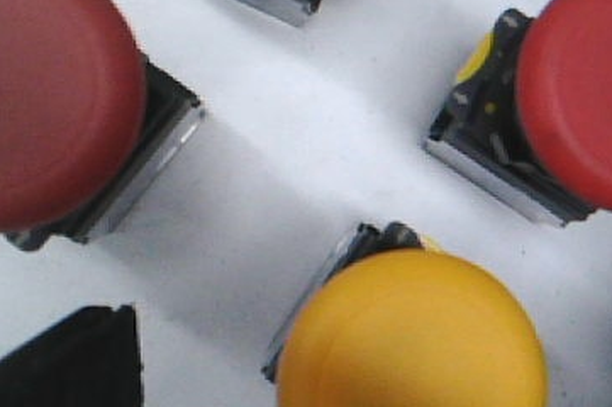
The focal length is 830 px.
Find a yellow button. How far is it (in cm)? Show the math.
Location: (414, 377)
Endpoints: (278, 390), (546, 390)
Apparent size = 546 - 278 = 268 px
Actual size ≈ 3.8 cm
Distance = focal length · actual size / apparent size = 830 · 3.8 / 268 = 11.8 cm
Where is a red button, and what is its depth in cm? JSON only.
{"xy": [14, 60], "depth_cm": 10.9}
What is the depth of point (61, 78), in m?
0.11
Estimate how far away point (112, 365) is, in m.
0.09
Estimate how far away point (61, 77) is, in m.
0.11
